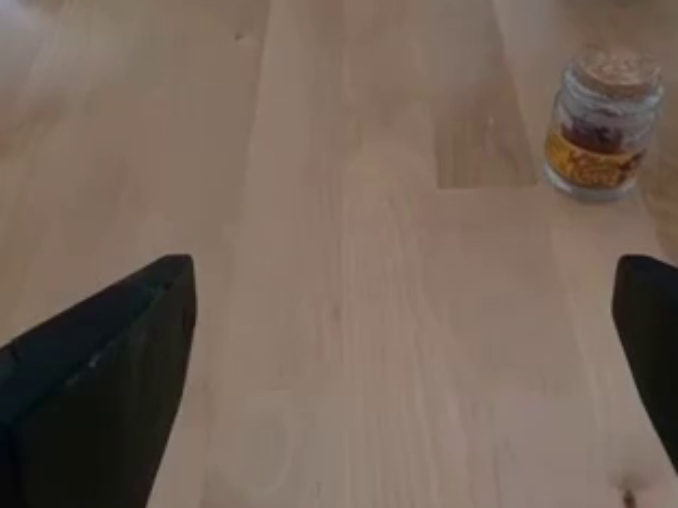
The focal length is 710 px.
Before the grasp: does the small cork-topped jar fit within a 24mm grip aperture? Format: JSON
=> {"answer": false}
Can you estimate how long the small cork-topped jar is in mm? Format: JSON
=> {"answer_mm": 62}
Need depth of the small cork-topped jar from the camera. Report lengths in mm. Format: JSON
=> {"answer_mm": 262}
